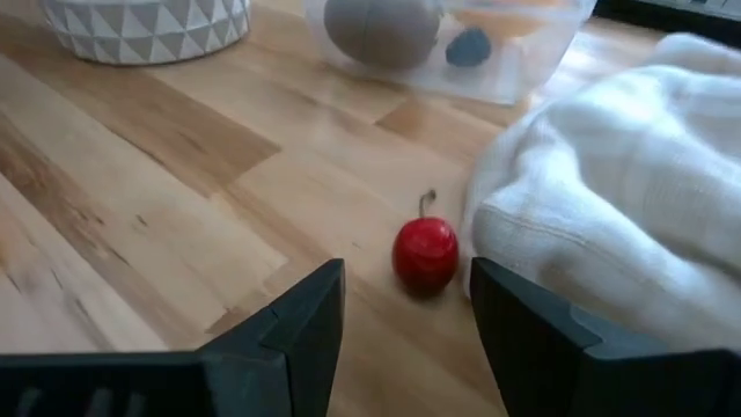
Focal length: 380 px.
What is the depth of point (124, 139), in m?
0.18
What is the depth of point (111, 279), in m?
0.12
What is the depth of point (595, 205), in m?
0.10
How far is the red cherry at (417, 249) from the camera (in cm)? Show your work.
Actual size: about 2.1 cm
Edges: (392, 262), (454, 233)
Apparent size = sqrt((454 - 392)^2 + (262 - 233)^2) = 68 px
Depth = focal length * actual size / apparent size = 380 * 2.1 / 68 = 11.7 cm
